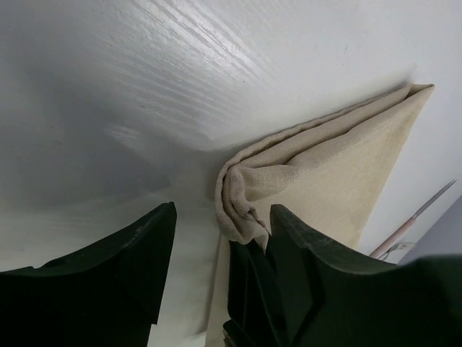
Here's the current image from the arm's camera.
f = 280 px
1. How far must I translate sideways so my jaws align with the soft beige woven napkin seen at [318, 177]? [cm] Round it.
Right by 8 cm
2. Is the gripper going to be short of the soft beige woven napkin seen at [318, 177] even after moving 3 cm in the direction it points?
Yes
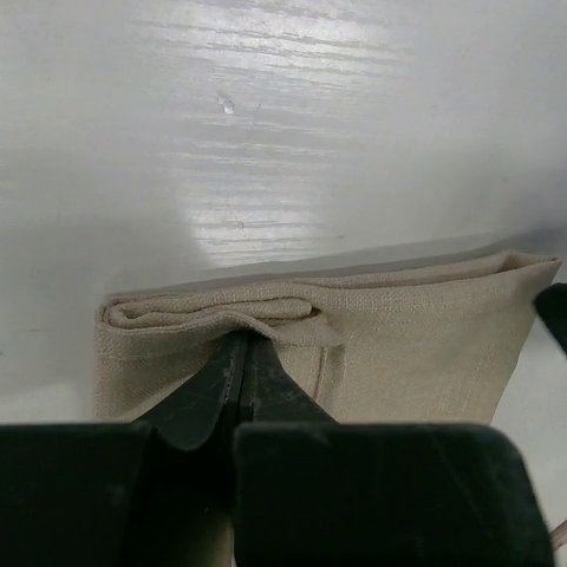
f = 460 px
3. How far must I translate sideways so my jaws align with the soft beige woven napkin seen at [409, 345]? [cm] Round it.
Right by 6 cm
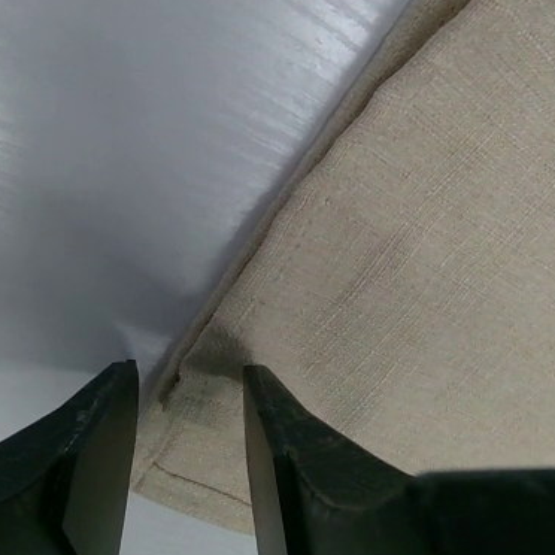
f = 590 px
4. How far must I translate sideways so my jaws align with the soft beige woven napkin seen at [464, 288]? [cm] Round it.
Right by 7 cm
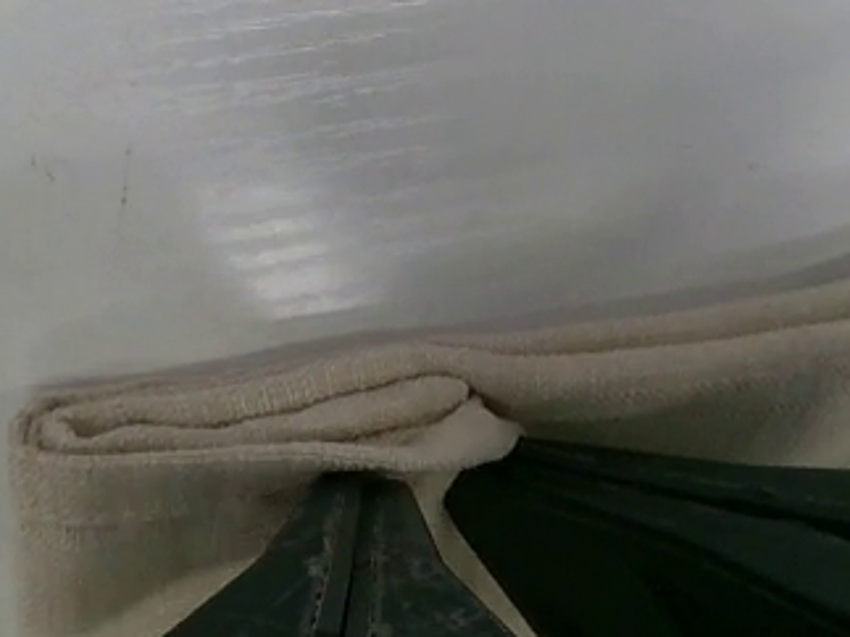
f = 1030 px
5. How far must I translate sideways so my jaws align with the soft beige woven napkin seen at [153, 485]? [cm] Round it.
Left by 3 cm
